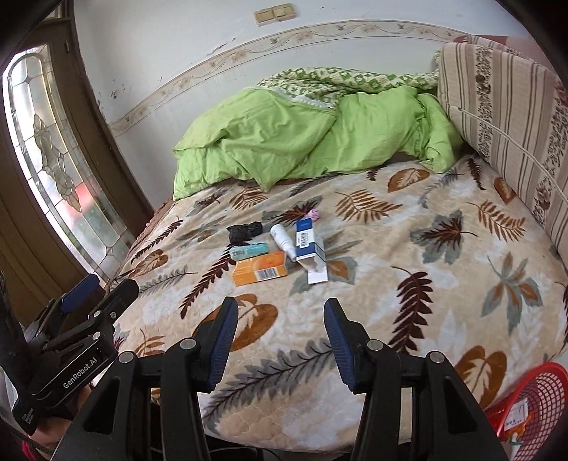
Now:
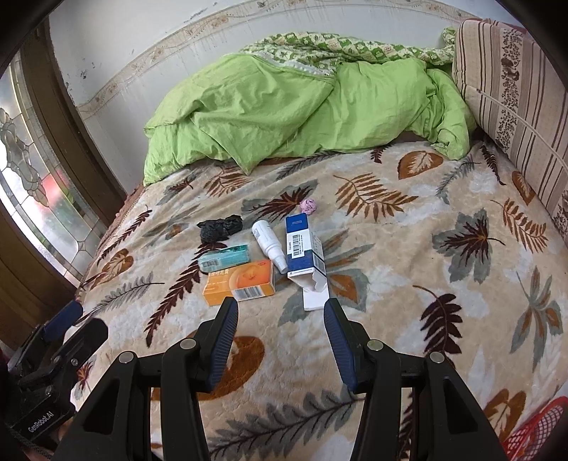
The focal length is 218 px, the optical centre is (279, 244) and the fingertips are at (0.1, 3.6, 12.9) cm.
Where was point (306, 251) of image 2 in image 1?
[310, 243]
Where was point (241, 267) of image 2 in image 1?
[262, 257]
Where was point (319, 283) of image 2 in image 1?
[319, 265]
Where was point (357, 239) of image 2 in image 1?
[350, 237]
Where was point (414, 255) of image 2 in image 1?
[393, 246]
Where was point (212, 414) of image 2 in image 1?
[233, 362]
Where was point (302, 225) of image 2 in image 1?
[308, 226]
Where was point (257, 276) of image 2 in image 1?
[274, 261]
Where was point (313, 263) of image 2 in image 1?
[315, 251]
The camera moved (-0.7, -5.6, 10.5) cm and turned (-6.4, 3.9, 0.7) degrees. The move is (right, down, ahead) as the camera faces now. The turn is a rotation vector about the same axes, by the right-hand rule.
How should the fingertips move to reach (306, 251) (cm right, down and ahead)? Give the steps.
In image 1: (310, 243)
Lens distortion: small
Without the rotation = (310, 243) rotated by (6.4, -3.9, -0.7) degrees = (295, 218)
Shift in y = 218 - 251 = -33 px
Pixels from centre = 218 - 244 = -26 px
Depth = (focal length * move down - pixels from centre * move ahead) / shift = (218 * (-5.6) - (-26) * 10.5) / (-33) = (-1220.8 - (-273)) / (-33) = -947.8 / (-33) = 28.7 cm
Right of the camera = (x - centre x) * depth / focal length = (306 - 279) * 28.7 / 218 = 3.6 cm
Down from the camera = (y - centre y) * depth / focal length = (251 - 244) * 28.7 / 218 = 0.9 cm
Offset = (right, down, depth) - fingertips = (3.6, 0.9, 28.7) - (0.1, 3.6, 12.9) = (3.5, -2.7, 15.8) cm
Between the fingers? no
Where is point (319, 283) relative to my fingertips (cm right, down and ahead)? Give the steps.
In image 1: (319, 265)
Lens distortion: small
Without the rotation = (319, 265) rotated by (6.4, -3.9, -0.7) degrees = (304, 240)
Shift in y = 240 - 283 = -43 px
Pixels from centre = 240 - 244 = -4 px
Depth = (focal length * move down - pixels from centre * move ahead) / shift = (218 * (-5.6) - (-4) * 10.5) / (-43) = (-1220.8 - (-42)) / (-43) = -1178.8 / (-43) = 27.4 cm
Right of the camera: about 5.0 cm
Down from the camera: about 5.1 cm
Offset = (right, down, depth) - fingertips = (5.0, 5.1, 27.4) - (0.1, 3.6, 12.9) = (4.9, 1.5, 14.5) cm
Between the fingers? no
